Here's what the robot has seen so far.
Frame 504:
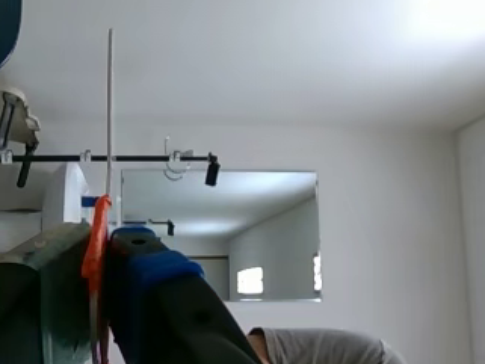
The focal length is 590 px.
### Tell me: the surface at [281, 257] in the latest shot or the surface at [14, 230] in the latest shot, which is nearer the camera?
The surface at [14, 230] in the latest shot.

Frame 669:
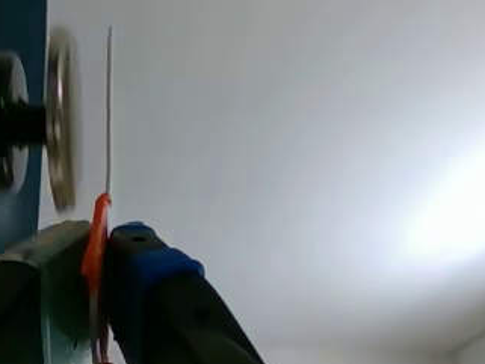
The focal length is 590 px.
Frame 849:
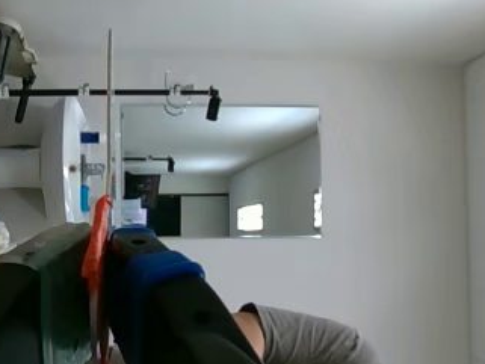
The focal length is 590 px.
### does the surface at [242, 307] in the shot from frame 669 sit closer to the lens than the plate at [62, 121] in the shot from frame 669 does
Nope.

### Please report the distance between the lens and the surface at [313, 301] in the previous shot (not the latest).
229 centimeters.

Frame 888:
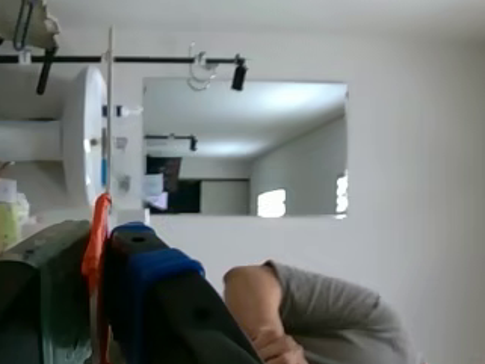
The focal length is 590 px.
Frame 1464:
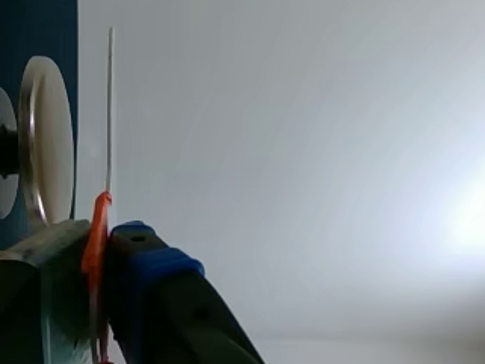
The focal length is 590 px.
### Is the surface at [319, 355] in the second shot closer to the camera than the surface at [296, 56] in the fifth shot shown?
Nope.

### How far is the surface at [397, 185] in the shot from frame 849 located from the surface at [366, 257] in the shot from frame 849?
35 centimeters.

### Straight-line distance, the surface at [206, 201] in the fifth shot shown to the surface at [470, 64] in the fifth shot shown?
76 centimeters.

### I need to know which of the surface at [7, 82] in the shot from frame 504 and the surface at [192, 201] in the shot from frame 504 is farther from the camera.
The surface at [192, 201] in the shot from frame 504.

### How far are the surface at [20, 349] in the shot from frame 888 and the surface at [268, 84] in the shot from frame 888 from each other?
259 centimeters.

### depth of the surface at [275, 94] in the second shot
137 centimeters.

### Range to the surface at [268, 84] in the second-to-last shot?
264 centimeters.

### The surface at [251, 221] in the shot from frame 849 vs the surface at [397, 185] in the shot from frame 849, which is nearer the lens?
The surface at [397, 185] in the shot from frame 849.

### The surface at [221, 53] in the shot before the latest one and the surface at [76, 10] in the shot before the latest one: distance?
65 centimeters.

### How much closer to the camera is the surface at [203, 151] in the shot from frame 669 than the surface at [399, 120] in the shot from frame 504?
122 centimeters.

